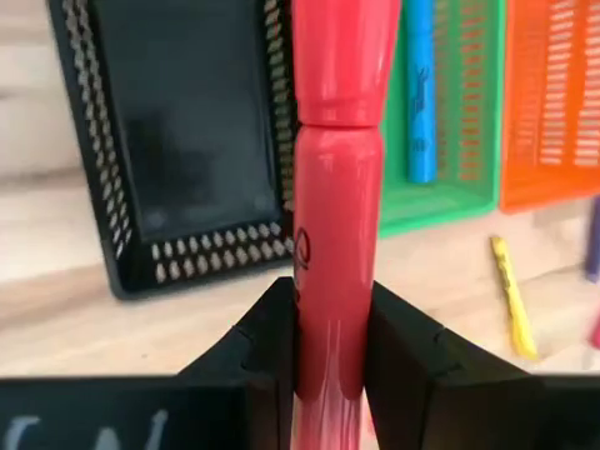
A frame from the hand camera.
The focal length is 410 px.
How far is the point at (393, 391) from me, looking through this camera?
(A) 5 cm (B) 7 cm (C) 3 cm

B

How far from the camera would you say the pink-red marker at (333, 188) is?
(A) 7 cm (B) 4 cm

A

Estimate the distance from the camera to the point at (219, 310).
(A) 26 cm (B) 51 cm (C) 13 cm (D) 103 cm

A

